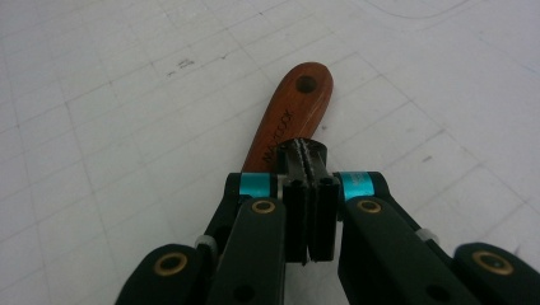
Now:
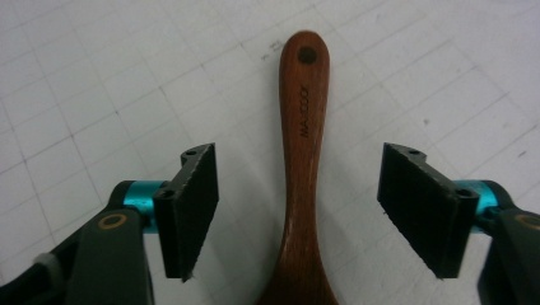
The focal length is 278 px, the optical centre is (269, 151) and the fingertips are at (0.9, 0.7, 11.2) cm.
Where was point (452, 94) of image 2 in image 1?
[354, 101]
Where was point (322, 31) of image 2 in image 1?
[230, 49]
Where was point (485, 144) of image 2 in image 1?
[387, 149]
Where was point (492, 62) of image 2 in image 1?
[397, 71]
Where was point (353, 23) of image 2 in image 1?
[261, 41]
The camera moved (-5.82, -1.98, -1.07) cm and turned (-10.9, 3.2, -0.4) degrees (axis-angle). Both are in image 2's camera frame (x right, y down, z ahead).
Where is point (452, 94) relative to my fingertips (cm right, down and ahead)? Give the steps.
Match in image 1: (354, 101)
Lens distortion: small
Corrected for the turn = (354, 101) rotated by (10.9, -3.2, 0.4) degrees = (342, 46)
Disparity in x = 342 - 452 = -110 px
Pixels from centre = 342 - 269 = 73 px
Depth = (focal length × move right - pixels from centre × move ahead) / disparity = (278 × (-5.82) - 73 × (-1.07)) / (-110) = (-1617.96 - (-78.11)) / (-110) = -1539.85 / (-110) = 14.0 cm
Right of the camera = (x - centre x) × depth / focal length = (452 - 269) × 14.0 / 278 = 9.2 cm
Down from the camera = (y - centre y) × depth / focal length = (94 - 151) × 14.0 / 278 = -2.9 cm
Offset = (right, down, depth) - fingertips = (9.2, -2.9, 14.0) - (0.9, 0.7, 11.2) = (8.3, -3.6, 2.8) cm
Is that point where the fingertips would close? no
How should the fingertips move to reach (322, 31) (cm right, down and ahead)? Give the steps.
Match in image 1: (230, 49)
Lens distortion: small
Corrected for the turn = (230, 49) rotated by (10.9, -3.2, 0.4) degrees = (210, -18)
Disparity in x = 210 - 322 = -112 px
Pixels from centre = 210 - 269 = -59 px
Depth = (focal length × move right - pixels from centre × move ahead) / disparity = (278 × (-5.82) - (-59) × (-1.07)) / (-112) = (-1617.96 - 63.13) / (-112) = -1681.09 / (-112) = 15.0 cm
Right of the camera = (x - centre x) × depth / focal length = (322 - 269) × 15.0 / 278 = 2.9 cm
Down from the camera = (y - centre y) × depth / focal length = (31 - 151) × 15.0 / 278 = -6.5 cm
Offset = (right, down, depth) - fingertips = (2.9, -6.5, 15.0) - (0.9, 0.7, 11.2) = (2.0, -7.2, 3.8) cm
Is that point where the fingertips would close? no
